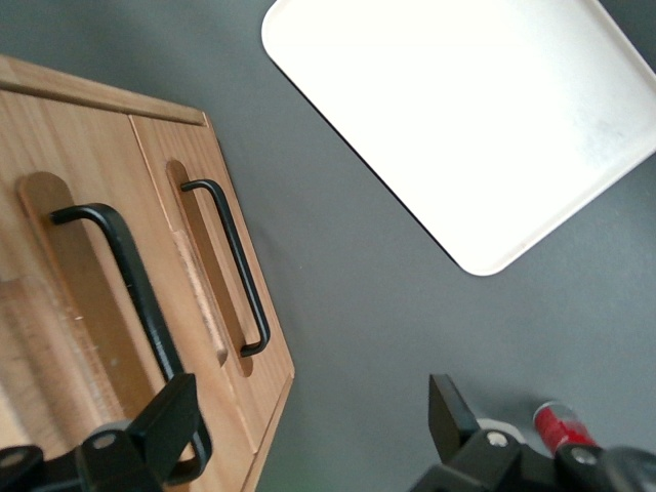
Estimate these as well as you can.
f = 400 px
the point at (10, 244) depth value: 7 inches.
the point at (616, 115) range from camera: 16 inches.
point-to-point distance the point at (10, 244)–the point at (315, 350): 15 inches.
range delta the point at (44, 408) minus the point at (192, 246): -7 inches.
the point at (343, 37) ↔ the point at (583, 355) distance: 18 inches.
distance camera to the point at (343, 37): 16 inches.
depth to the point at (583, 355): 19 inches.
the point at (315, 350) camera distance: 20 inches.
